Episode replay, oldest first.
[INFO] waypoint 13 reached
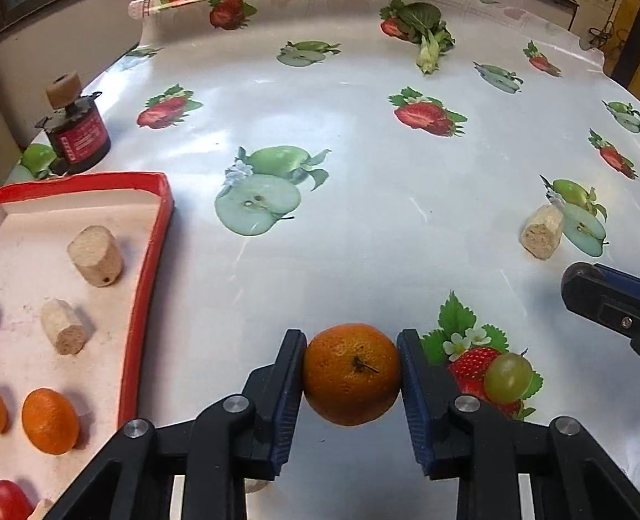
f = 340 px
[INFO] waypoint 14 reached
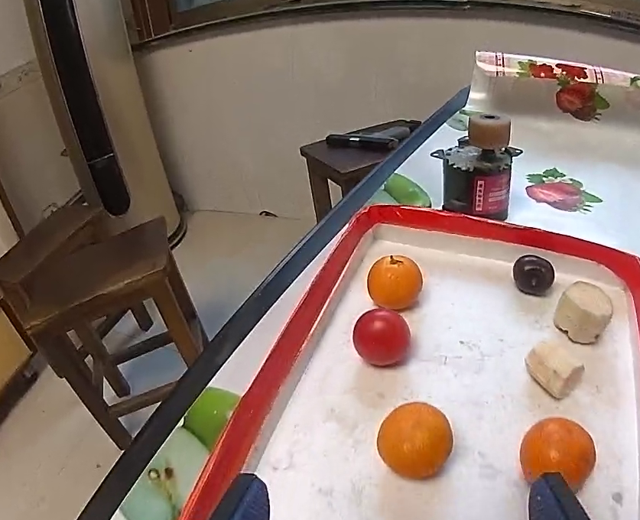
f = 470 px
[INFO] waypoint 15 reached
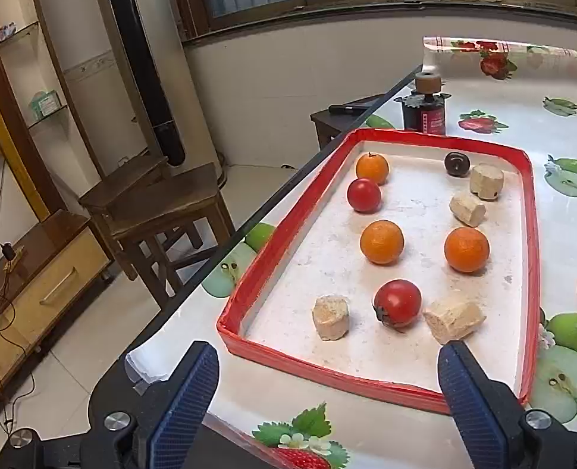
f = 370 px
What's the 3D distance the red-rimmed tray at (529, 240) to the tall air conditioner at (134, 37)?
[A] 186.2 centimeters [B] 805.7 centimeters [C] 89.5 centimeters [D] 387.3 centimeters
A

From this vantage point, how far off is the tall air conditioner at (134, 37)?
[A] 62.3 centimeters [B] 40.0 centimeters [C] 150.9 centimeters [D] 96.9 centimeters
C

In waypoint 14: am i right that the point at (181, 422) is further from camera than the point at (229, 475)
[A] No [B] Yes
B

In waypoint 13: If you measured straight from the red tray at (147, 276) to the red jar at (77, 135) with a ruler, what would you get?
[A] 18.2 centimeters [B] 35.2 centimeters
A

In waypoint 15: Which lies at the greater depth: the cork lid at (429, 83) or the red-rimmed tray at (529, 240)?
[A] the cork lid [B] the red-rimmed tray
A

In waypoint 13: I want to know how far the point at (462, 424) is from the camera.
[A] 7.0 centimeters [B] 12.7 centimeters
A

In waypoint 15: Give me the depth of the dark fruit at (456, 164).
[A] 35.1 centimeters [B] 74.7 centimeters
A

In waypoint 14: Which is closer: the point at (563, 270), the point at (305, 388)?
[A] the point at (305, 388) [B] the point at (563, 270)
A

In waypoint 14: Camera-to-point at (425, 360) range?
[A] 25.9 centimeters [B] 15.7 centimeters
A

